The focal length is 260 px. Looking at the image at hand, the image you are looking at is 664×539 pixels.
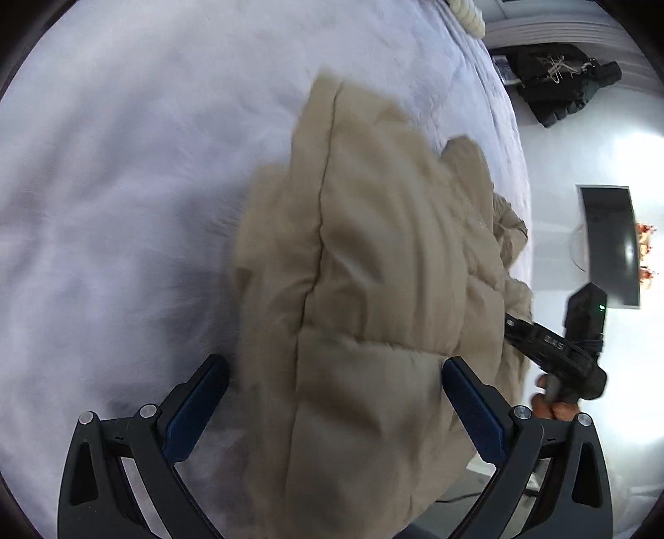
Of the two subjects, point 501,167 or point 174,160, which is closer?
point 174,160

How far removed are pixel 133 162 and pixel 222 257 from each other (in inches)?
2.27

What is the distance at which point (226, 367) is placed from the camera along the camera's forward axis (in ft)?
0.326

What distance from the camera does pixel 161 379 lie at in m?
0.080

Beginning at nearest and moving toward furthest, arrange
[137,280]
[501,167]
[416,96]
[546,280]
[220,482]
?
[137,280] → [220,482] → [416,96] → [501,167] → [546,280]

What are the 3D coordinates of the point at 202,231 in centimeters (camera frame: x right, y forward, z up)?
(-5.3, 9.1, 2.0)

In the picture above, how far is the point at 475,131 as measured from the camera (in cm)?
36.0

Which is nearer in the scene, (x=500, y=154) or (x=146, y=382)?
(x=146, y=382)

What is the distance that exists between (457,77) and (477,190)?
32.0cm

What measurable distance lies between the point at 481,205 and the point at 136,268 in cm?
26.3

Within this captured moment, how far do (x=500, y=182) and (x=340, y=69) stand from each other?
464 millimetres

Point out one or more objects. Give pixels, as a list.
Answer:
- black bag (556, 86)
- dark screen (610, 245)
- jacket (373, 290)

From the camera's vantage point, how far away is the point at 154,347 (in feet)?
0.258

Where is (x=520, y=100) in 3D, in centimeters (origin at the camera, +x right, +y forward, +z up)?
(140.0, 119.3, 138.4)

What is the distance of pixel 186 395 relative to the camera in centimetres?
7.0

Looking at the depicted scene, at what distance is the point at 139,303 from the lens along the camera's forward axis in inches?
2.93

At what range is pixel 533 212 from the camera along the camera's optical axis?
1.291 metres

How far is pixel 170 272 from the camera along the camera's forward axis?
0.272ft
